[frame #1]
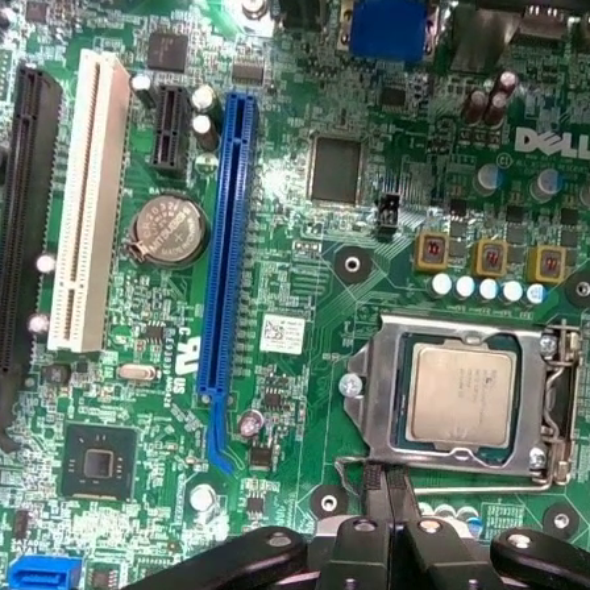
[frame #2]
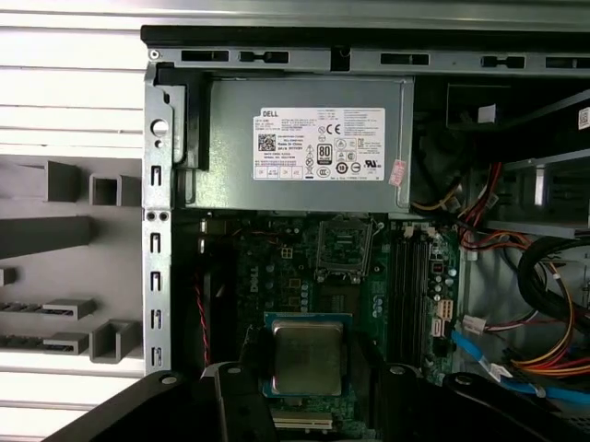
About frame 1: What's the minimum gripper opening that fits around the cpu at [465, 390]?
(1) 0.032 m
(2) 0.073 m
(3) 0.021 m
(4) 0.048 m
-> 1
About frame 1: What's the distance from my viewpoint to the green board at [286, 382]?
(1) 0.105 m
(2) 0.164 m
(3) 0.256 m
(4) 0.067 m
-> 2
